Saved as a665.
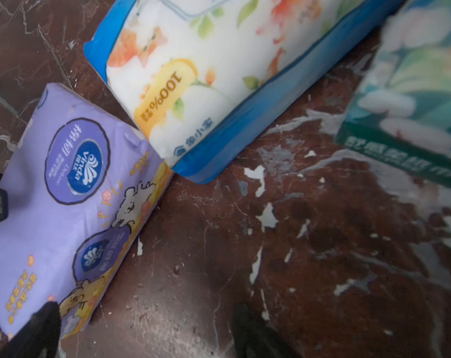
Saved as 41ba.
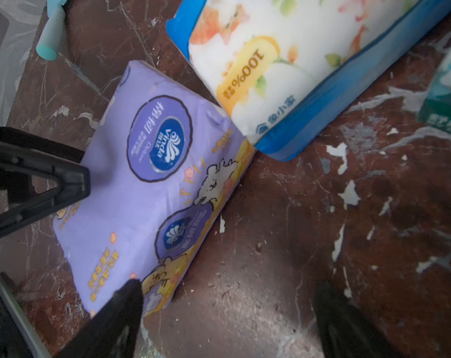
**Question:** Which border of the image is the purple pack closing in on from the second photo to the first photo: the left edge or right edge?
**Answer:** left edge

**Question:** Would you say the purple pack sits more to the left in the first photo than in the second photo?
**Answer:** yes

